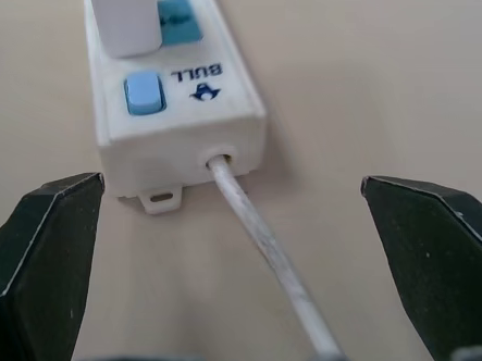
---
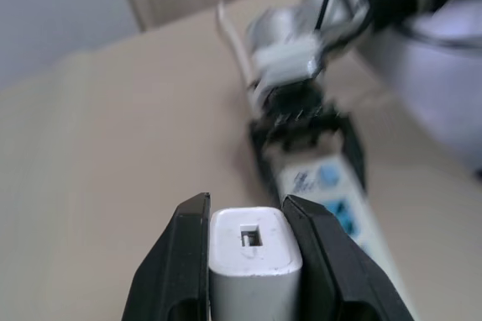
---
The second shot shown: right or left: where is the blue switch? right
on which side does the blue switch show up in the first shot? left
